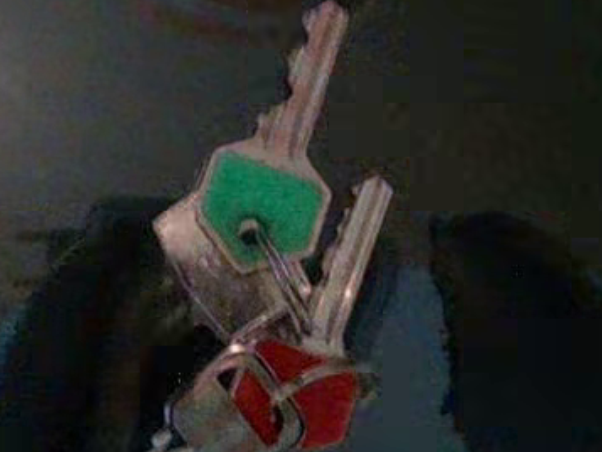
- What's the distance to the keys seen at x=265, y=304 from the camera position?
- ~10.6 centimetres
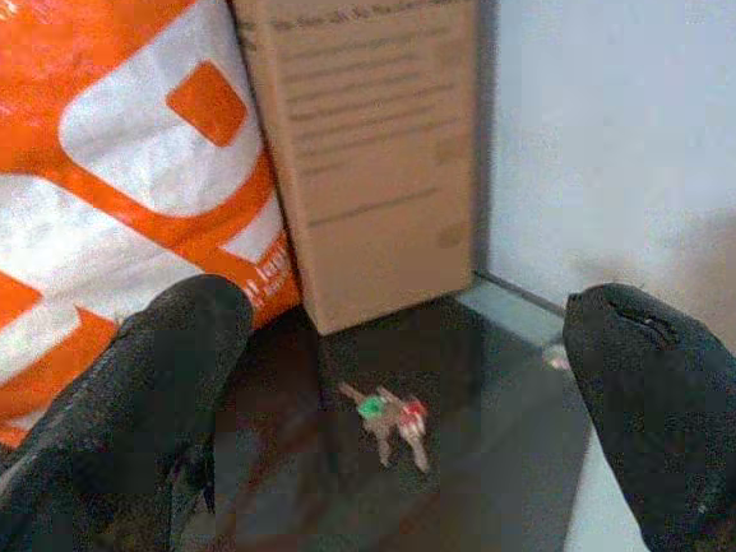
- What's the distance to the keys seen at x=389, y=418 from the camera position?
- ~41.8 centimetres
